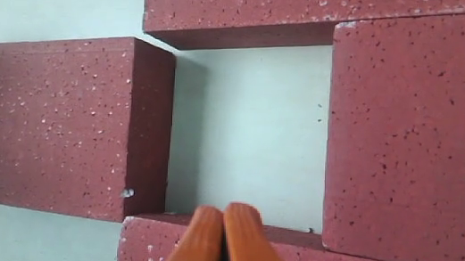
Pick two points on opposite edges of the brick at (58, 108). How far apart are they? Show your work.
True size ≈ 12.1 cm
Opposite edges: (58, 41), (58, 212)
Size in pixels = 212 - 41 = 171 px
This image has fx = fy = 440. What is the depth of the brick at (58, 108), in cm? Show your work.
Depth = focal length · true size / size in pixels = 440 · 12.1 / 171 = 31.1 cm
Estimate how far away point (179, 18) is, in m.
0.28
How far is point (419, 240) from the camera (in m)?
0.21
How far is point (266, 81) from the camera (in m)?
0.29
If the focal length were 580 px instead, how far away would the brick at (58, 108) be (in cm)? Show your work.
Depth = focal length · true size / size in pixels = 580 · 12.1 / 171 = 41.0 cm
